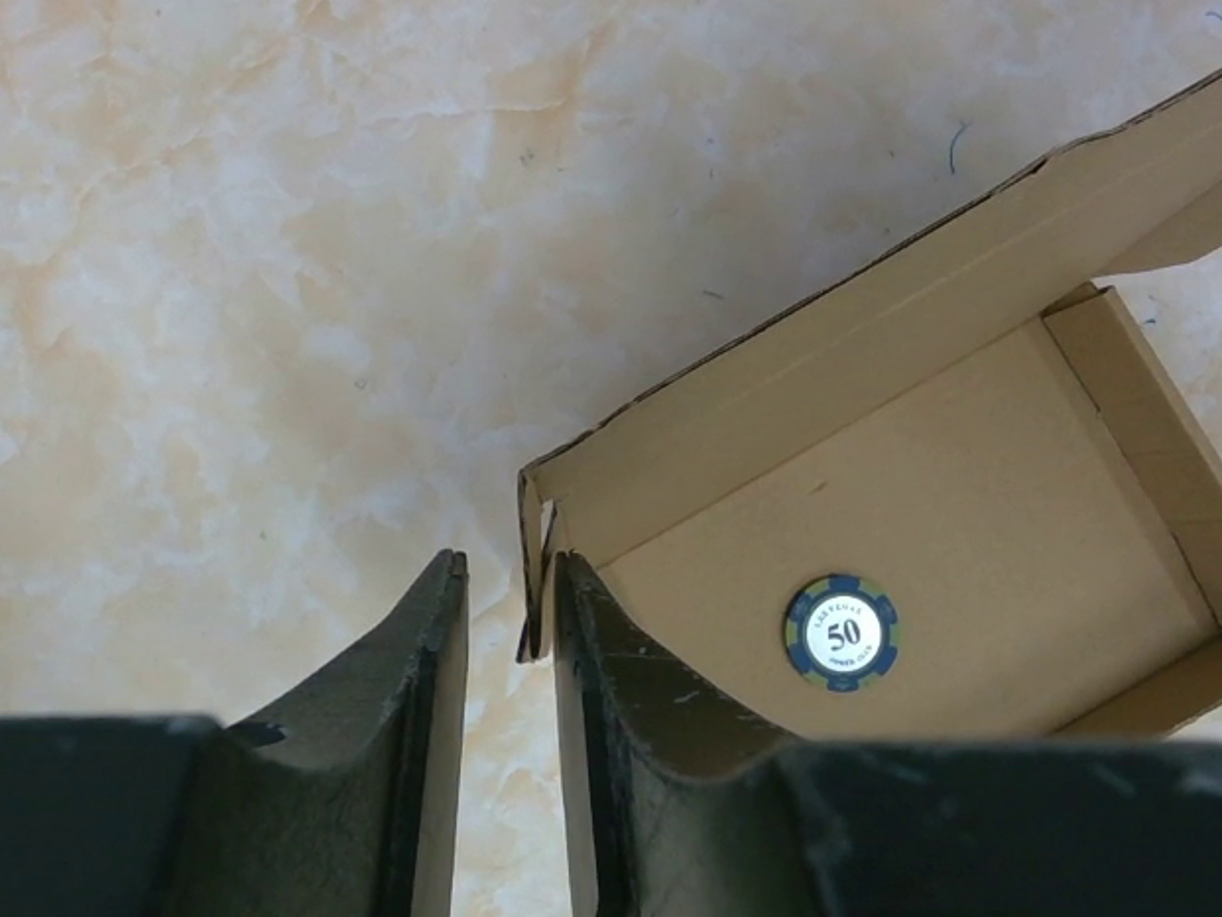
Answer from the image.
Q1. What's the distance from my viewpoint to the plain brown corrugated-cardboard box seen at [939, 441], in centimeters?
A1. Roughly 29.9 cm

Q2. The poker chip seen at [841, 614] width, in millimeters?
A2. Roughly 40 mm

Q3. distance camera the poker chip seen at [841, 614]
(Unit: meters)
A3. Roughly 0.293 m

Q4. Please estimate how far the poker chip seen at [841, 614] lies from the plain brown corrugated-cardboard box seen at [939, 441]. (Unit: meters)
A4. Roughly 0.071 m

